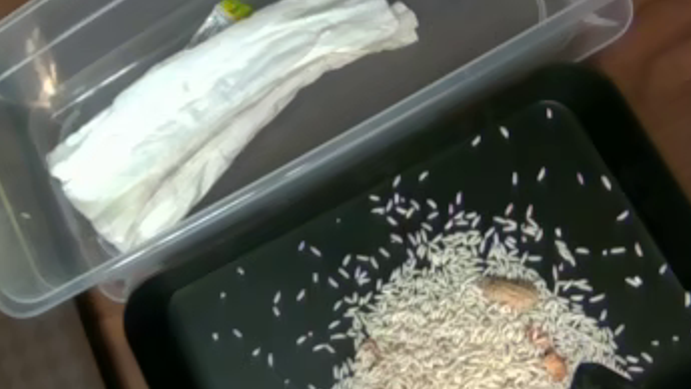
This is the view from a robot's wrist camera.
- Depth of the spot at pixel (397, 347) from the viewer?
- 355 millimetres.
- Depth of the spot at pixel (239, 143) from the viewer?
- 345 millimetres.
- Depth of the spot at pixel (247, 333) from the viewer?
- 364 millimetres.
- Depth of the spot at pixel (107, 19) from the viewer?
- 321 millimetres.
